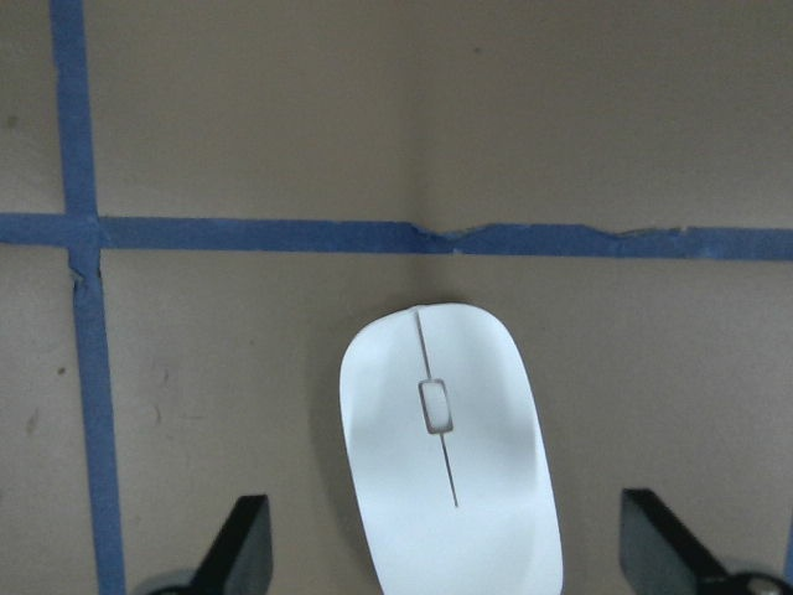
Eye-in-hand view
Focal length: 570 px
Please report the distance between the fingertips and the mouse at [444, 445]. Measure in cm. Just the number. 1.7
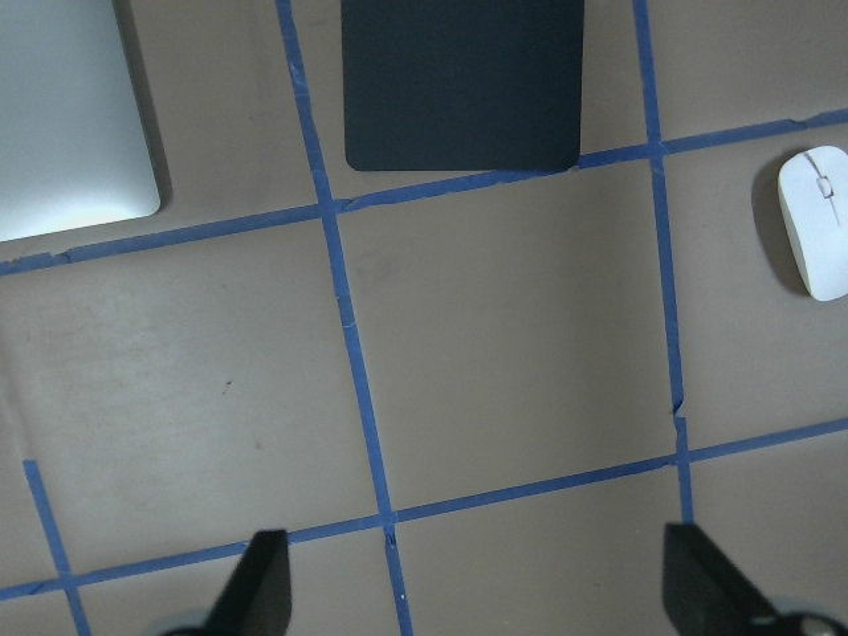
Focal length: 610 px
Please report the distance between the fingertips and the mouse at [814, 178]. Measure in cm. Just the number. 41.1
